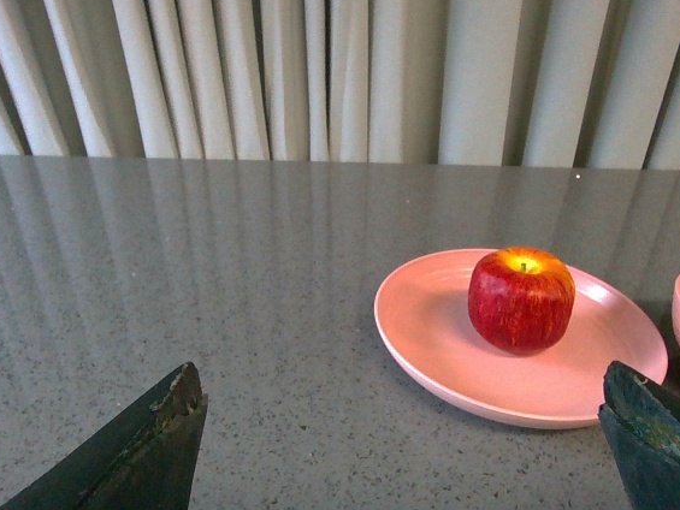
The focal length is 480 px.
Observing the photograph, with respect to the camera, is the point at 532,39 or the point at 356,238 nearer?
the point at 356,238

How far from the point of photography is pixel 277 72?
0.678 metres

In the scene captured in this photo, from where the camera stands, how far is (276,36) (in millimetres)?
655

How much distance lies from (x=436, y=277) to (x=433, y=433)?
0.157 meters

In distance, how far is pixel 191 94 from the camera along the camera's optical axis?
0.717 metres

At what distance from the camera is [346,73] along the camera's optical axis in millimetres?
673

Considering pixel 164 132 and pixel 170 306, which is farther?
pixel 164 132

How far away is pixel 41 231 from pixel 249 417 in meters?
0.379

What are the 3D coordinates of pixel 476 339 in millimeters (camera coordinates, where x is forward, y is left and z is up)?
(350, -100, -63)

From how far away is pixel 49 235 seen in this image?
0.517 meters

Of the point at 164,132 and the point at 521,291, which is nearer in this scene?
the point at 521,291

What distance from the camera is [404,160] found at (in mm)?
752

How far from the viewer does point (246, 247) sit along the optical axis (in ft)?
1.624

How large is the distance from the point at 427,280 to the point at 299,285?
0.114 m

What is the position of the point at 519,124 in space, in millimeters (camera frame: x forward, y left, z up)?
(730, -274, 199)

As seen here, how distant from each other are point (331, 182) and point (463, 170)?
0.683ft

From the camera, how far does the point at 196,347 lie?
351mm

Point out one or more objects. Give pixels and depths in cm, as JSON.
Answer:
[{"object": "apple", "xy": [520, 300], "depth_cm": 29.8}, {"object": "plate", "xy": [449, 344], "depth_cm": 34.6}]
